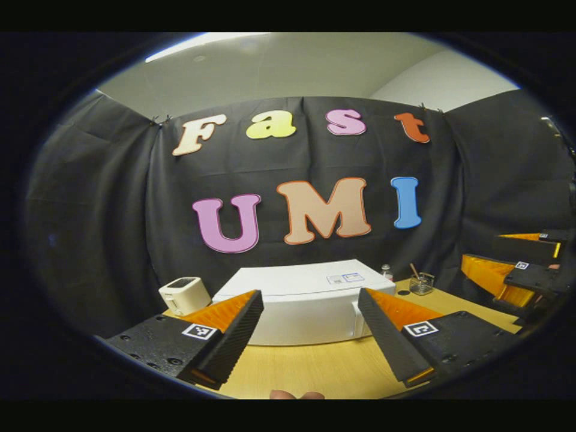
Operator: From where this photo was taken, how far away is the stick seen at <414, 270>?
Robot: 23.8 in
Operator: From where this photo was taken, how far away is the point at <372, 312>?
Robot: 4.0 in
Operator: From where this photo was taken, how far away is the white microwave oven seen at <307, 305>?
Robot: 14.2 in
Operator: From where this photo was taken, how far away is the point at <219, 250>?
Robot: 28.2 in
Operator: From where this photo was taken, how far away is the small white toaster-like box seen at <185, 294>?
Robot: 21.5 in
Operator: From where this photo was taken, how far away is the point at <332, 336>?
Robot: 14.0 in
